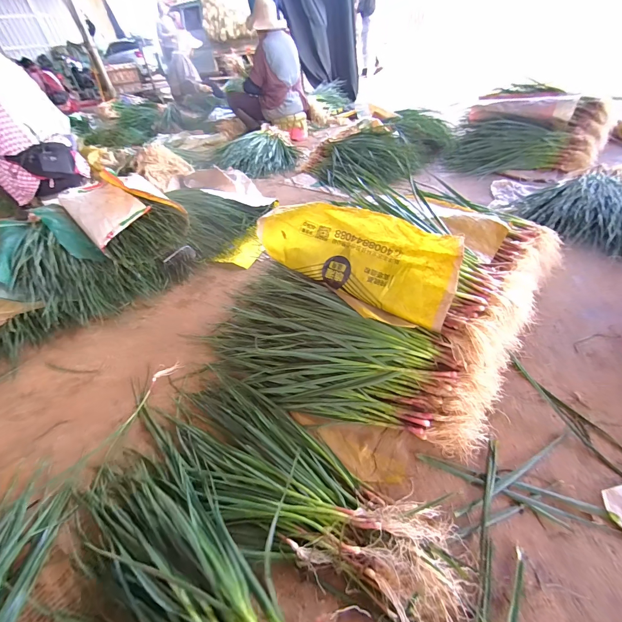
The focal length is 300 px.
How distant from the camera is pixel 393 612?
47.6 cm

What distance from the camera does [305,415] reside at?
0.757 metres

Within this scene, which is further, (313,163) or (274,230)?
(313,163)

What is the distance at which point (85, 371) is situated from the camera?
3.162ft

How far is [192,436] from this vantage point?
29.17 inches

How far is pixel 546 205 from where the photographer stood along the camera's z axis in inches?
51.69

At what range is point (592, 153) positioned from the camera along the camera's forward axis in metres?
1.750

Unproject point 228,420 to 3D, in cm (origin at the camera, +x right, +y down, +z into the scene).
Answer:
(-20.4, 27.0, 74.9)

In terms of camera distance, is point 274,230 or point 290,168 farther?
point 290,168

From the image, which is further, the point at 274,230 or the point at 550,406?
the point at 274,230

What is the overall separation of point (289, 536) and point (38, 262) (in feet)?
3.882

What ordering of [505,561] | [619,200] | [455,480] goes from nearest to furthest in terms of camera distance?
[505,561]
[455,480]
[619,200]

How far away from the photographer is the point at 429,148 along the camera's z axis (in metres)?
2.143

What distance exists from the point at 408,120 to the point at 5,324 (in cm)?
260.5

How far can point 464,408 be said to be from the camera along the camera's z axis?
67.4 centimetres

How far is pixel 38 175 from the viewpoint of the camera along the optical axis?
161.2cm

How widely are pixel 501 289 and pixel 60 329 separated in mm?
1396

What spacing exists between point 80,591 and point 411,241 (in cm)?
97.1

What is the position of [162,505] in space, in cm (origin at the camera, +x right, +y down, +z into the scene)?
(-28.8, 37.7, 59.1)

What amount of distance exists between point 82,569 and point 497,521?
77.9cm

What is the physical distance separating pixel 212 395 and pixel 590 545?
81.9cm

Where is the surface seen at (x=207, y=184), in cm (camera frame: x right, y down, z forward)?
(-66.5, -81.3, 195.3)

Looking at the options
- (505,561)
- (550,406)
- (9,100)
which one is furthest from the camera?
(9,100)
